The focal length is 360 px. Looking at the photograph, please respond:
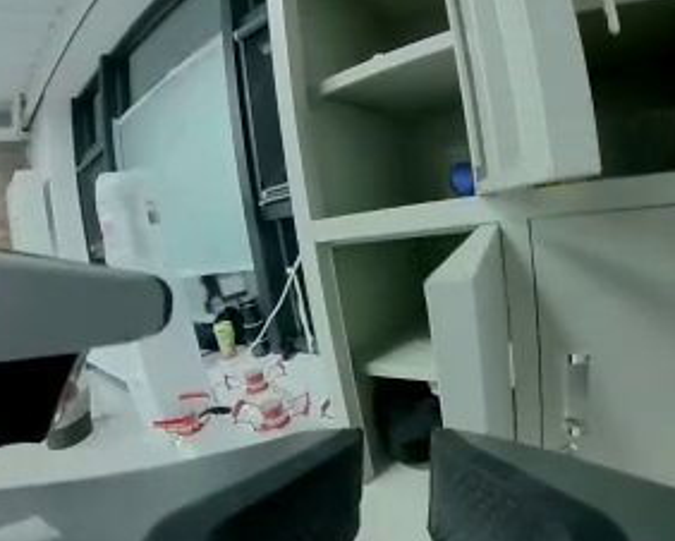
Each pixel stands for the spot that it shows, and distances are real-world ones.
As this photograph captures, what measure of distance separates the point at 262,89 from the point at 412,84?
1.205 meters

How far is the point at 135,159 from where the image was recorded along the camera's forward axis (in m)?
2.518

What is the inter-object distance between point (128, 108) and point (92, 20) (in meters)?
0.723

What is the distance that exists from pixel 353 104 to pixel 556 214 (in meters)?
0.423

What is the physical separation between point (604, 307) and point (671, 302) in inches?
2.61

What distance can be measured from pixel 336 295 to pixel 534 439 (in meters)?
0.329

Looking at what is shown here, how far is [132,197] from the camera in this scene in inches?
58.35

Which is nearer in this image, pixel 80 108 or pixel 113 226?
pixel 113 226

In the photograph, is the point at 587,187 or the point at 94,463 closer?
the point at 587,187

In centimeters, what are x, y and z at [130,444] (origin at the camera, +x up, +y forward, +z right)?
(-94.0, 180.9, -114.9)

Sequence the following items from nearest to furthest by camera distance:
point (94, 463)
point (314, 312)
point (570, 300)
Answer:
point (570, 300), point (314, 312), point (94, 463)

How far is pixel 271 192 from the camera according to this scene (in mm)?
1558

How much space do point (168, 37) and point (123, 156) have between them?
1014 mm

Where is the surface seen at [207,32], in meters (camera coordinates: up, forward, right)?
(1.345, 1.837, -0.790)

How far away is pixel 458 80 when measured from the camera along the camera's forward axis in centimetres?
52.7

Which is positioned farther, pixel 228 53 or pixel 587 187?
pixel 228 53

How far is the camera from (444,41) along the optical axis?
389 millimetres

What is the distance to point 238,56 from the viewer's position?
1522 mm

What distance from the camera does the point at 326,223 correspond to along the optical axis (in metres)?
0.489

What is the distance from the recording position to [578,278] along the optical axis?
12.14 inches

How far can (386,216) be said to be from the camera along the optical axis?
42.9 cm

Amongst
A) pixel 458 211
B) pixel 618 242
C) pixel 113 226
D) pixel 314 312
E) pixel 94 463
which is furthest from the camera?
pixel 94 463

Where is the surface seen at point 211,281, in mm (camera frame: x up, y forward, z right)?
(-67, 2176, -757)
